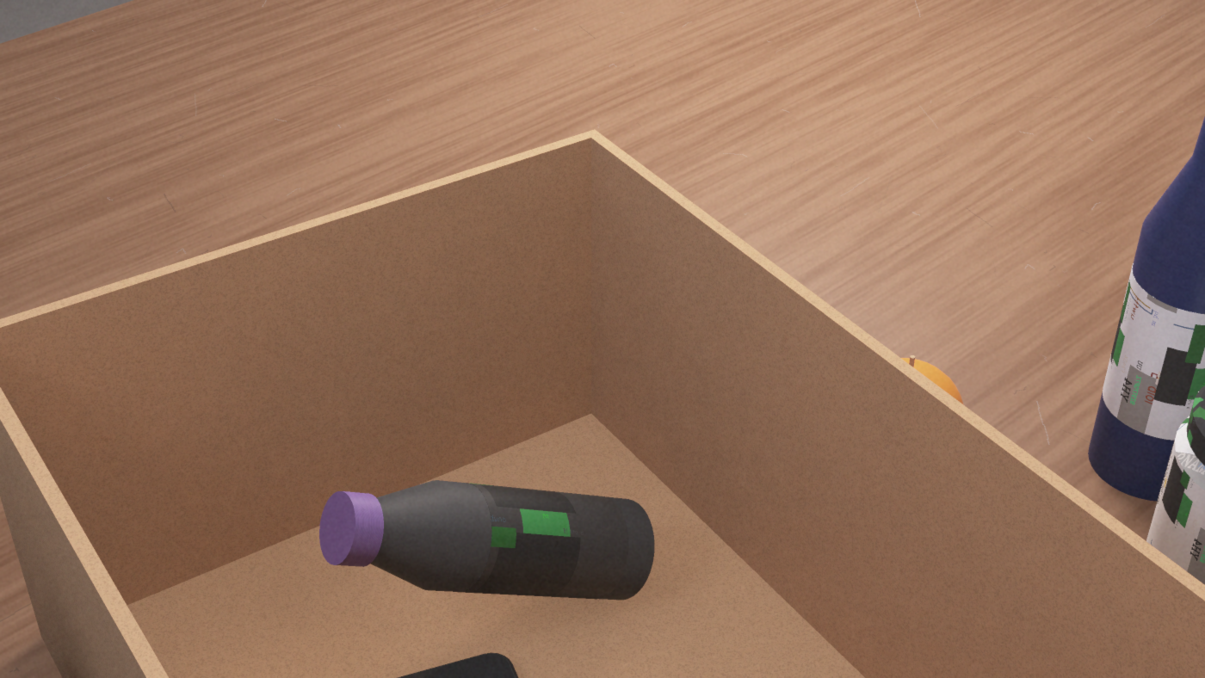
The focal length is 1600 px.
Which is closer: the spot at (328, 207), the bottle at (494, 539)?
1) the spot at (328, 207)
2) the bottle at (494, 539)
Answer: 2)
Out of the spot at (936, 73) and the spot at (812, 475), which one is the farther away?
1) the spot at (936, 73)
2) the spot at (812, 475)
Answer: 1)
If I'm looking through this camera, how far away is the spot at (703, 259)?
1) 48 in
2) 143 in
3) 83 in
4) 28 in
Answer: 4)
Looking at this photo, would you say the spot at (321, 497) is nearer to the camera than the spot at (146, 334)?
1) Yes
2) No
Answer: 2)
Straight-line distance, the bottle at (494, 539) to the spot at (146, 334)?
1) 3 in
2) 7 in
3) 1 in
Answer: 2)
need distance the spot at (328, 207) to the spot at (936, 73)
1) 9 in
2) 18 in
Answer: 2)
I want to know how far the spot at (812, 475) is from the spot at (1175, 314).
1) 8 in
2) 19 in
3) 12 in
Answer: 1)
